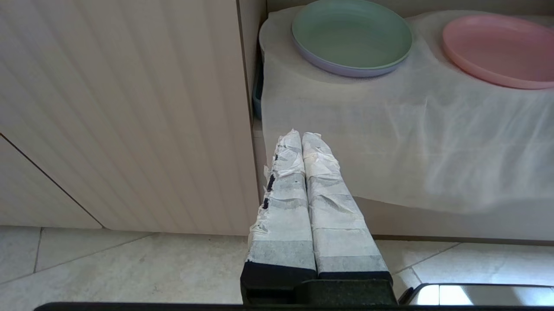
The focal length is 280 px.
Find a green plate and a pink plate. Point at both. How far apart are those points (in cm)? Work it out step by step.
Green plate: at (351, 31), depth ≈ 47.7 cm
Pink plate: at (499, 46), depth ≈ 45.5 cm
Gap in the image plane ≈ 24.0 cm
Depth gap = 47.7 − 45.5 = 2.2 cm
Straight-line distance = √(gap in the image plane² + depth gap²) = √(24.0² + 2.2²) = 24.1 cm
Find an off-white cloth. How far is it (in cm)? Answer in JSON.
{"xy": [439, 136], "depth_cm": 41.0}
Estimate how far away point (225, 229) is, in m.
0.654
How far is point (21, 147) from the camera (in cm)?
44.5
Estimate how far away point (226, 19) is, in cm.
27.3
